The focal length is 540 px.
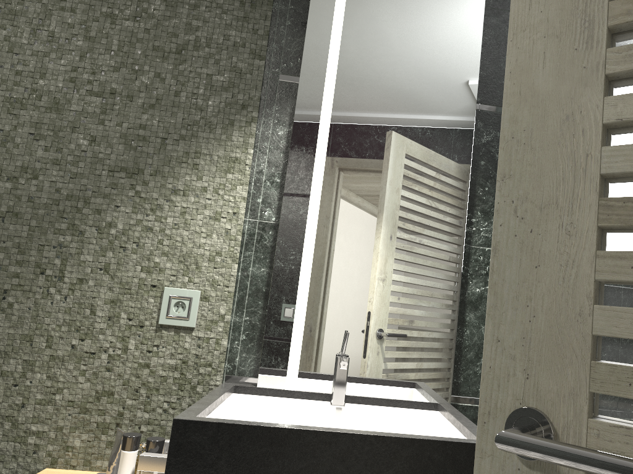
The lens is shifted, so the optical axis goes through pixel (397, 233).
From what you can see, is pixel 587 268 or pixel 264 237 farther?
pixel 264 237

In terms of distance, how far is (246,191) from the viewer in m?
1.97

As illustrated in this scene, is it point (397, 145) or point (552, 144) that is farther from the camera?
point (397, 145)

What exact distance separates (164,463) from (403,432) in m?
0.72

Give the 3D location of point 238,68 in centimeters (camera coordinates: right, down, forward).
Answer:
(-60, -62, 203)

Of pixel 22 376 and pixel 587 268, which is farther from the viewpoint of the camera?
pixel 22 376

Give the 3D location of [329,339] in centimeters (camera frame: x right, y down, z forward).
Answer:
(-24, 37, 190)

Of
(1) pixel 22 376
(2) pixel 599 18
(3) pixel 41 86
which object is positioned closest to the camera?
(2) pixel 599 18

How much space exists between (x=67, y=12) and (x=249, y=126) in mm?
782

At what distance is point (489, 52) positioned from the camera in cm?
217

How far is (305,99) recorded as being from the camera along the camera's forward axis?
200 cm

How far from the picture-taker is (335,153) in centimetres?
199

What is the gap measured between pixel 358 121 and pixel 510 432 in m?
1.58

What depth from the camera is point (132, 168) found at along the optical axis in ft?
6.34

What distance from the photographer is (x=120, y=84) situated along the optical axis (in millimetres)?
1971

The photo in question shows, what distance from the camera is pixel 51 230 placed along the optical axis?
1.88 m

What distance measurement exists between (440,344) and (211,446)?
90 cm

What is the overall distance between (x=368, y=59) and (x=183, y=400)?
1400 millimetres

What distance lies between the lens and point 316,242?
1.94 meters

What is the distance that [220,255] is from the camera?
193cm

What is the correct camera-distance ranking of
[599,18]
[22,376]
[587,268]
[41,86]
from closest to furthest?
[587,268] < [599,18] < [22,376] < [41,86]

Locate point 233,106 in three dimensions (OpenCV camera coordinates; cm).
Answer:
(-61, -47, 201)

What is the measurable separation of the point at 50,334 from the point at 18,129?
0.73 meters
